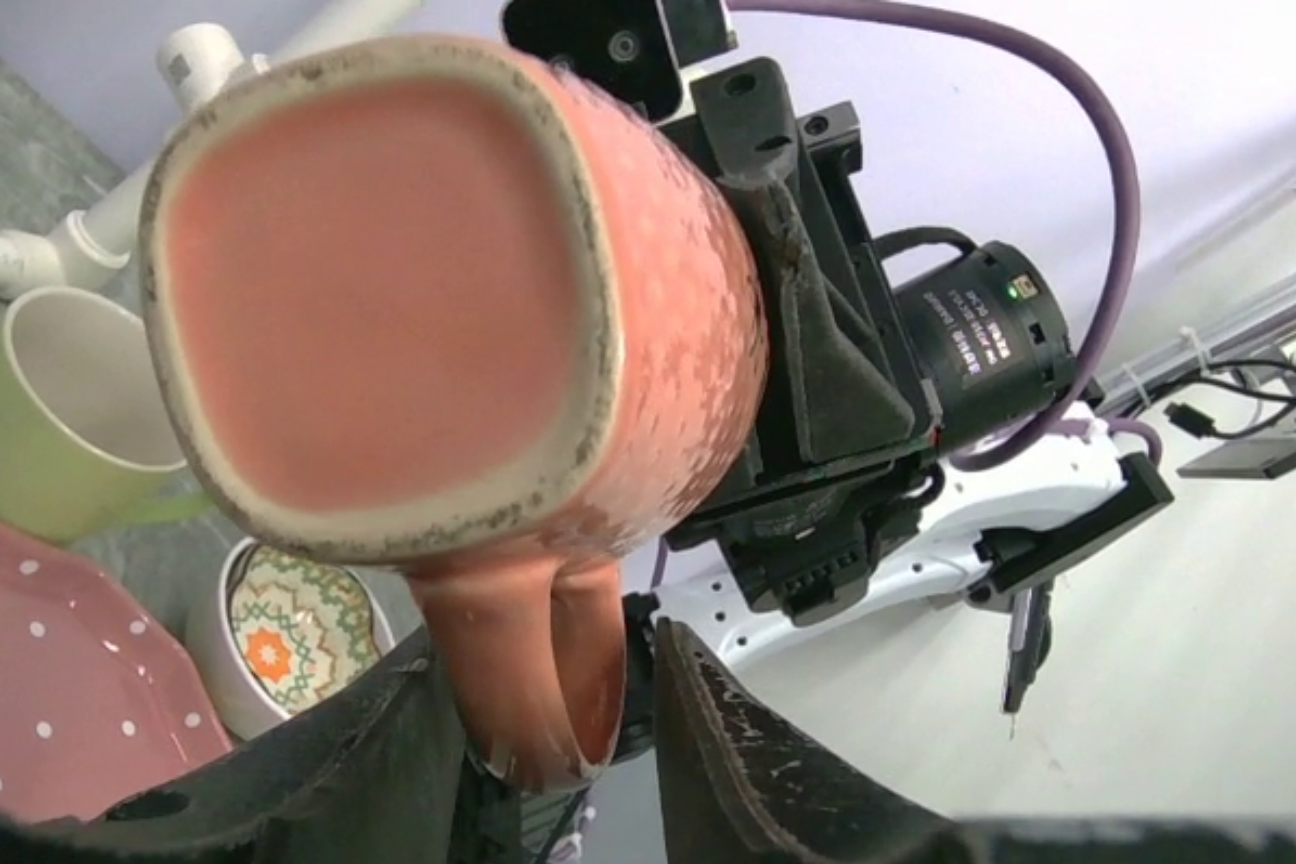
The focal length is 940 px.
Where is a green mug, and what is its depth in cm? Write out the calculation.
Pixel: (35, 449)
Opposite edges: (8, 308), (56, 542)
Apparent span = sqrt((56 - 8)^2 + (542 - 308)^2) = 239 px
Actual span: about 8.8 cm
Distance = focal length * actual span / apparent span = 940 * 8.8 / 239 = 34.6 cm
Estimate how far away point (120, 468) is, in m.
0.332
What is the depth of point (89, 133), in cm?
60.1
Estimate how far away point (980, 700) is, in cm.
132.9
